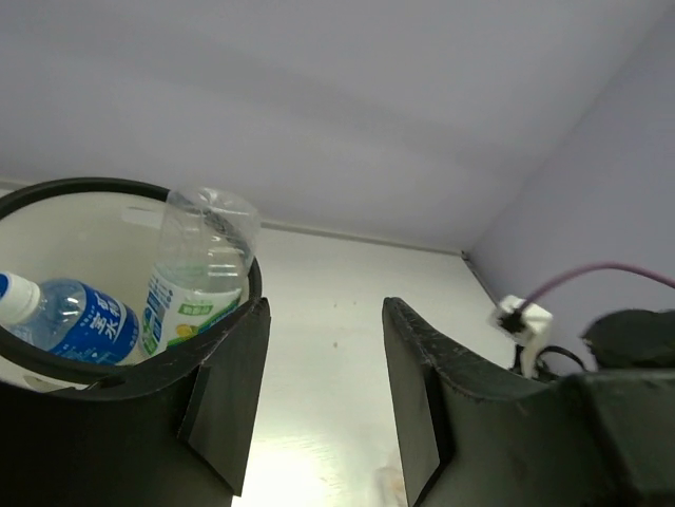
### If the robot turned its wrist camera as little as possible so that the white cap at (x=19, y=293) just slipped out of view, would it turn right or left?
right

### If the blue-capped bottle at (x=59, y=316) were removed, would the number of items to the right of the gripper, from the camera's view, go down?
no

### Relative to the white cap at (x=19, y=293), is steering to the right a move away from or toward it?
away from

